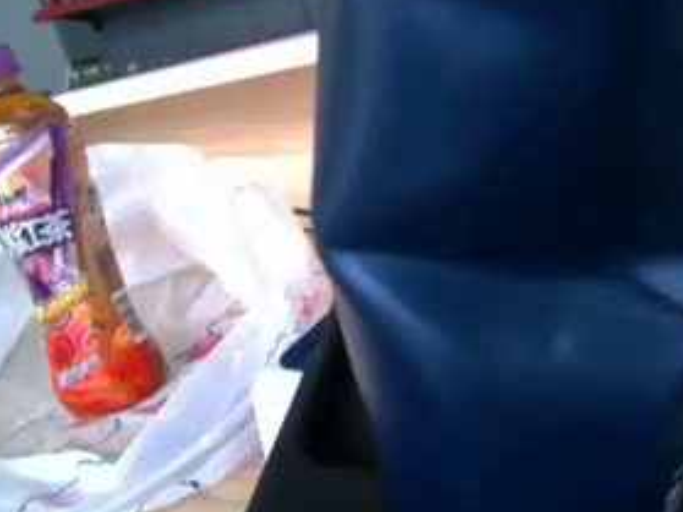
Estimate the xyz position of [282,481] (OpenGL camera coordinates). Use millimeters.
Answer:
(-5, -22, -79)

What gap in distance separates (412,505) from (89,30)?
9.384 ft

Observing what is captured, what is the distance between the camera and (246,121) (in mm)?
737

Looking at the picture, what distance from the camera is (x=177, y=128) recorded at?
77.8 centimetres

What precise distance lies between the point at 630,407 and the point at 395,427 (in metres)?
0.02

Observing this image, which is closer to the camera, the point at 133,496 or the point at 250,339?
the point at 133,496

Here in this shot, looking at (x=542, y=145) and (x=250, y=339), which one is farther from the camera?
(x=250, y=339)

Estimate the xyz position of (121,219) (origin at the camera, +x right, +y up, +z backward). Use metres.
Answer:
(-0.149, 0.026, -0.579)

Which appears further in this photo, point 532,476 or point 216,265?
point 216,265

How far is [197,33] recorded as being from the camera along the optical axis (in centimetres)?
252.2

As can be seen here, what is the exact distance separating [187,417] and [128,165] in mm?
219

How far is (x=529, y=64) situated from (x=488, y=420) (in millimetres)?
26

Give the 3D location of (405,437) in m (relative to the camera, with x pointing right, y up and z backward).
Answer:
(0.005, -0.014, -0.062)

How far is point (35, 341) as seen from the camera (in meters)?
0.58

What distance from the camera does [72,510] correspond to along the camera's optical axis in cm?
35.9

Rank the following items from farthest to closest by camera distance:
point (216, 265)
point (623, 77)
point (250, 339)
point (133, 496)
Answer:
point (216, 265), point (250, 339), point (133, 496), point (623, 77)

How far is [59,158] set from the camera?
1.527ft

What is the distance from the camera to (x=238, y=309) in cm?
56.4

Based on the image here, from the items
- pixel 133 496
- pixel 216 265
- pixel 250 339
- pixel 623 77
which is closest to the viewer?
pixel 623 77

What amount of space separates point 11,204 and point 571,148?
1.498ft

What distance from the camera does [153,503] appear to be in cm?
36.8

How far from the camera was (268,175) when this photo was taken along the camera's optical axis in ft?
2.46
